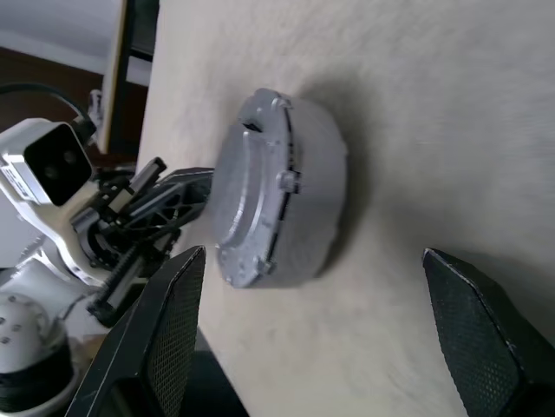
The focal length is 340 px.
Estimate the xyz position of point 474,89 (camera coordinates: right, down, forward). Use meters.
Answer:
(0.056, -0.032, 0.094)

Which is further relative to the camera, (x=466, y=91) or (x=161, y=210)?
(x=161, y=210)

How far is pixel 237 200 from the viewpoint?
0.126 meters

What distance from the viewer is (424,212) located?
104 millimetres

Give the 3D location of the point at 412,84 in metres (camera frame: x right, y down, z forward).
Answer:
(0.046, -0.040, 0.112)

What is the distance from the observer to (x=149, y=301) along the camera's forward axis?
0.238ft

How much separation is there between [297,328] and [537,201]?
0.106m

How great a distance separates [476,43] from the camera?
3.75 inches

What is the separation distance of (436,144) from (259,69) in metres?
0.143

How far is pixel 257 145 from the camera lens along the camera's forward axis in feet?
0.406

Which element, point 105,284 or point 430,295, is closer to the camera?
point 430,295

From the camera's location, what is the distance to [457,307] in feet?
0.258

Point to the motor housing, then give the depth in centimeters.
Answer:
(316, 208), 11.7 centimeters

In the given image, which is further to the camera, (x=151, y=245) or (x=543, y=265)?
(x=151, y=245)

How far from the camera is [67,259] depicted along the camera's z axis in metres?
0.206

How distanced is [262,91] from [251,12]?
0.131 meters

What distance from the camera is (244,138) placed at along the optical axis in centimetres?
12.8

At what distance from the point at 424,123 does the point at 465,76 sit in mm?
17
